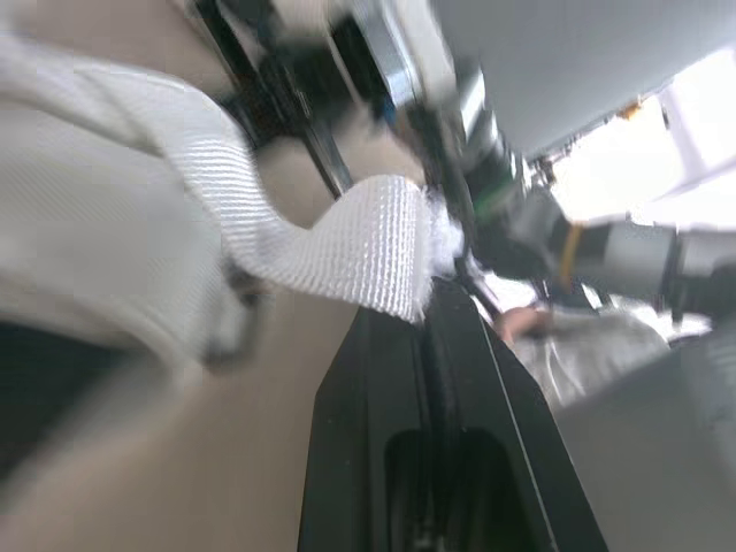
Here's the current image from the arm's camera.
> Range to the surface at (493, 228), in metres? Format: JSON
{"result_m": 0.37}
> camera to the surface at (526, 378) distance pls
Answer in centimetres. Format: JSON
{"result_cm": 6}
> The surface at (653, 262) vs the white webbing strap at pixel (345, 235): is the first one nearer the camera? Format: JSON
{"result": false}
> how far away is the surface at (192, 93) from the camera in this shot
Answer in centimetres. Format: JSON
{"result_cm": 12}
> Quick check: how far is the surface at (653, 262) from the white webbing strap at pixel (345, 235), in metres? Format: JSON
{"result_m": 0.32}
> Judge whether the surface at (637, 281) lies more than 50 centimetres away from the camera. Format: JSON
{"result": false}
